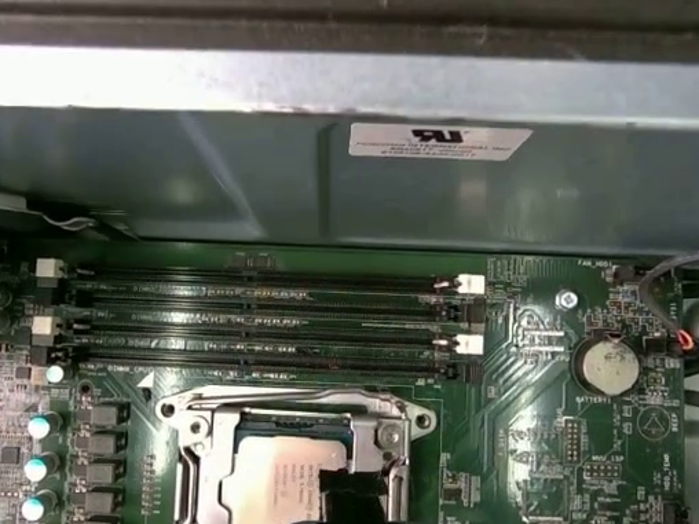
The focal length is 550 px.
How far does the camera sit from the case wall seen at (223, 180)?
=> 131 mm
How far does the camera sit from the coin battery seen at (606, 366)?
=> 199 mm
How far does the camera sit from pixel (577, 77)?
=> 59 mm
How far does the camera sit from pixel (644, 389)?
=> 204 mm
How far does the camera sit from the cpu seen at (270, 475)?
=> 187 mm
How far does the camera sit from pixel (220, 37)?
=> 57 mm
